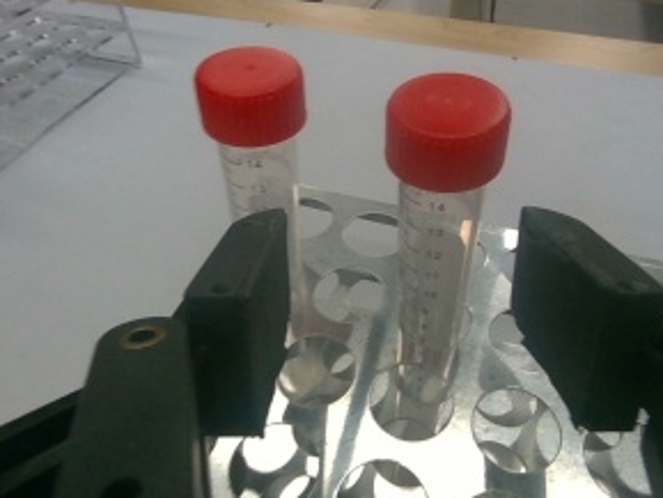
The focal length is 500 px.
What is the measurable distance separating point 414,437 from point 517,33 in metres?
0.426

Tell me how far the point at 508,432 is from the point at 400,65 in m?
0.313

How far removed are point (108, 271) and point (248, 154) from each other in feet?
0.570

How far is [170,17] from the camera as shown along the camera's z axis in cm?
44.1

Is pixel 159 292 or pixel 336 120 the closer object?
pixel 159 292

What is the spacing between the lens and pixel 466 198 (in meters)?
0.087

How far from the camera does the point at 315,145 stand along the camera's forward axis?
0.994 feet

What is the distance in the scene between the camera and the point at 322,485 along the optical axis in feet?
0.332

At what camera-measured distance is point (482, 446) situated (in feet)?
0.337

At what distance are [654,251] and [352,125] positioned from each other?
18.5 cm

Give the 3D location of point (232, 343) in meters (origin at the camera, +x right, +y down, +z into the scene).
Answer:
(-0.014, 0.014, 0.074)

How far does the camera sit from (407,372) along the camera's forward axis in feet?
0.380

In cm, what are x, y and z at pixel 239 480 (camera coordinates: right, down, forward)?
(-1.9, 4.8, 10.4)

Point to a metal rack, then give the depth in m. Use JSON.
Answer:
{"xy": [524, 434], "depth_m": 0.103}

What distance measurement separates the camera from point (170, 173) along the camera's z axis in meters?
0.294

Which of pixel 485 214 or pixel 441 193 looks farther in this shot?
pixel 485 214

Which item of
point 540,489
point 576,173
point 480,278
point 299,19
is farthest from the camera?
point 299,19

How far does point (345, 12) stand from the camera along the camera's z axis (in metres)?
0.479
